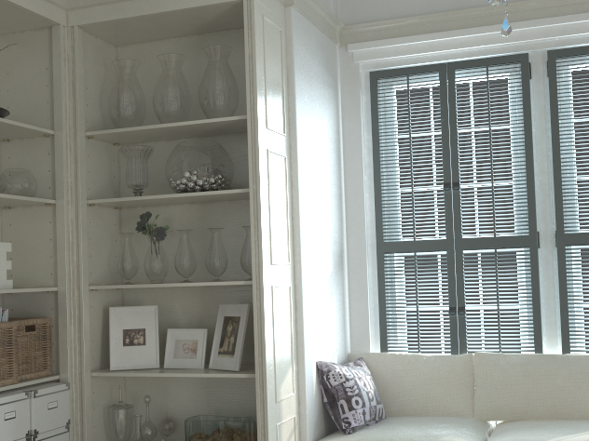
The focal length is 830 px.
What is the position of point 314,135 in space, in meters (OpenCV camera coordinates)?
(0.10, -0.43, 4.22)

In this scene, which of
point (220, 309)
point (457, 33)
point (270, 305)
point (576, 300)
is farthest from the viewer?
point (457, 33)

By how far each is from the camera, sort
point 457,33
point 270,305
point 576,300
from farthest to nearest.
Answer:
point 457,33
point 576,300
point 270,305

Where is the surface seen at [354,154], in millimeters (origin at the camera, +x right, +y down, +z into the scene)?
(340, -371, 4688)

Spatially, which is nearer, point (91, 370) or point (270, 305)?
point (270, 305)

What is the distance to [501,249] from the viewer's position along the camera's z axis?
4.46 meters

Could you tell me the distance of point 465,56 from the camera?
4518mm

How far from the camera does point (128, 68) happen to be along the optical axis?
405 cm

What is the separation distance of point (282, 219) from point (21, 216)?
1.26 meters

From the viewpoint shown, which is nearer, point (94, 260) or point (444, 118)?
point (94, 260)

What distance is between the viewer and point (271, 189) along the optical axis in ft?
12.2

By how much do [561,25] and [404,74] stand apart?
2.80 feet

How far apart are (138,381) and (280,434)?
905 mm

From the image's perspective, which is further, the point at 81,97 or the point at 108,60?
the point at 108,60

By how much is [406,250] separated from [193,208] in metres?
1.22

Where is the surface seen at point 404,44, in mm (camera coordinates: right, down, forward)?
(606, -977, 4596)

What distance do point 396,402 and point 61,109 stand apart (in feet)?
7.42

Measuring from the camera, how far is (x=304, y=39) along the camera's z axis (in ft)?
13.6

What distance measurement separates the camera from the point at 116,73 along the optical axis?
4079 millimetres

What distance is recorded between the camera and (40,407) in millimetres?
3551

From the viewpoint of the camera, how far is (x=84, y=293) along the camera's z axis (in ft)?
12.7

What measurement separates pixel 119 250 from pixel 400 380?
162 centimetres

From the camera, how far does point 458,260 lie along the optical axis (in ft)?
14.6
